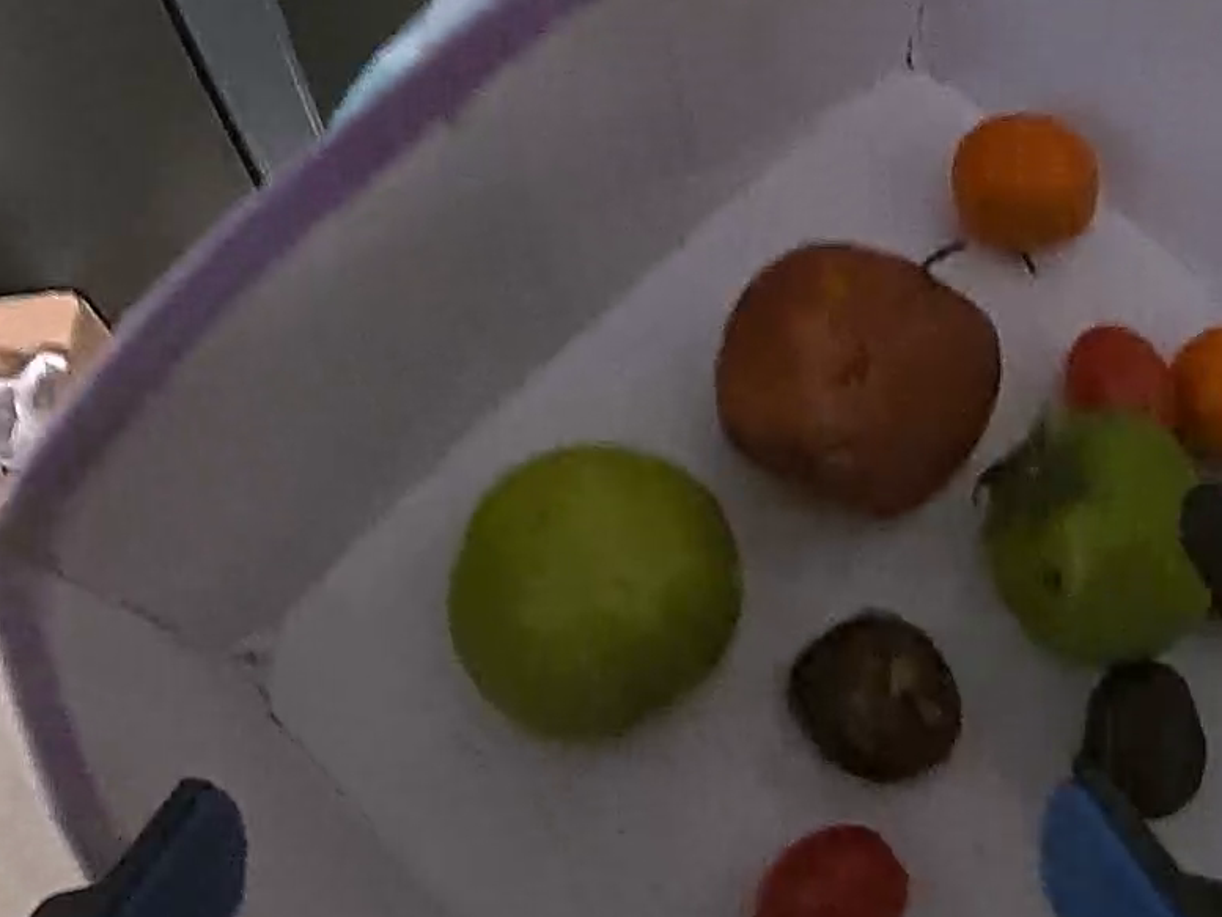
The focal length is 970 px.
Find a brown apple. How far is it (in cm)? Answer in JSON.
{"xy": [856, 379], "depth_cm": 18.8}
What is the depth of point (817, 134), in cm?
27.2
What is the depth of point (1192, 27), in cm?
21.0
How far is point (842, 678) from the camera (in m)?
0.205
